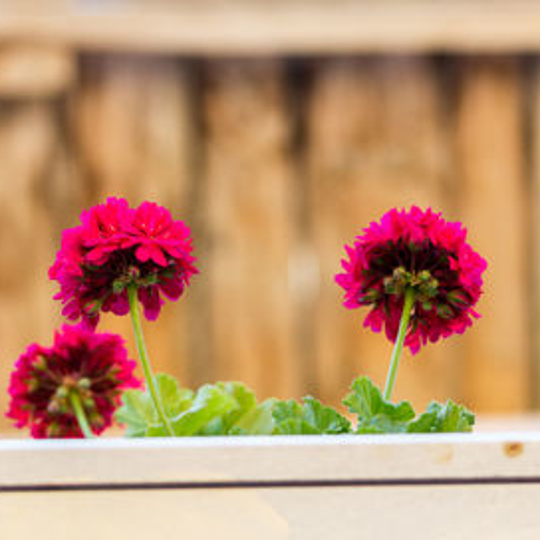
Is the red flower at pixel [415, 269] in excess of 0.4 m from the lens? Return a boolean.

True

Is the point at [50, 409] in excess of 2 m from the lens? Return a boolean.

False

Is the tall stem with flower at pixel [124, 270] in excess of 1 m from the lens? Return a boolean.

False

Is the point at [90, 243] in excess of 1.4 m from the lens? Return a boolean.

False

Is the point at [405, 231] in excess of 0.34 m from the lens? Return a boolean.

True

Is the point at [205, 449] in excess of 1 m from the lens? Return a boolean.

False

